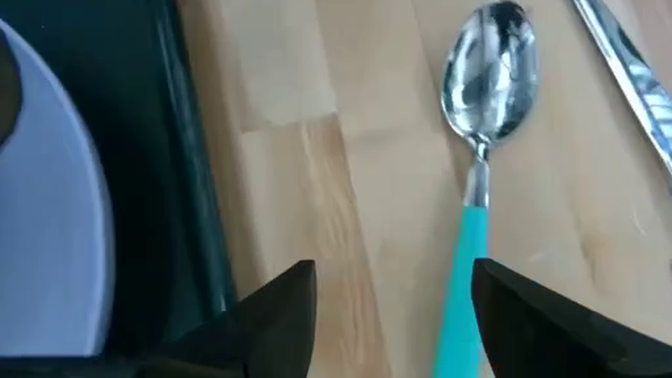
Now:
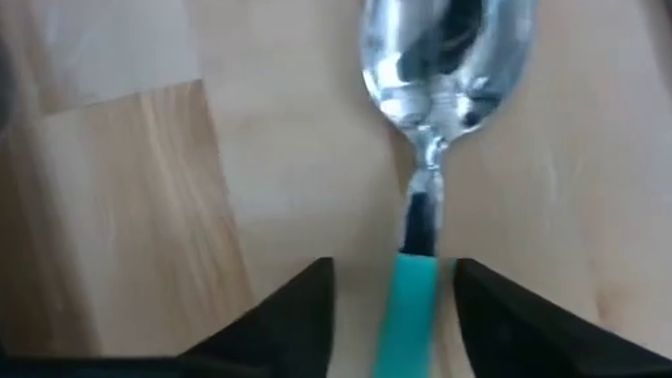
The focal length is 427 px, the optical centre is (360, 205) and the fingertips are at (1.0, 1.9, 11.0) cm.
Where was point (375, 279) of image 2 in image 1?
[442, 248]
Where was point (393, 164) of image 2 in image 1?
[453, 172]
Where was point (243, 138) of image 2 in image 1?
[360, 148]
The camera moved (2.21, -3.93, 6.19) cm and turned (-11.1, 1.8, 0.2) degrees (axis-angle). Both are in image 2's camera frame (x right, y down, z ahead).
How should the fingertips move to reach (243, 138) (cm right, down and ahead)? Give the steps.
In image 1: (360, 148)
Lens distortion: small
With the camera's turn undone = (360, 148) rotated by (11.1, -1.8, -0.2) degrees = (346, 60)
Parallax in x = 346 - 243 = 103 px
Pixels from centre = 346 - 360 = -14 px
Depth = (focal length * move right - pixels from centre * move ahead) / parallax = (427 * 2.21 - (-14) * 6.19) / 103 = (943.67 - (-86.66)) / 103 = 1030.33 / 103 = 10.0 cm
Right of the camera = (x - centre x) * depth / focal length = (243 - 360) * 10.0 / 427 = -2.7 cm
Down from the camera = (y - centre y) * depth / focal length = (138 - 205) * 10.0 / 427 = -1.6 cm
Offset = (right, down, depth) - fingertips = (-2.7, -1.6, 10.0) - (1.0, 1.9, 11.0) = (-3.7, -3.5, -1.0) cm
Between the fingers? no
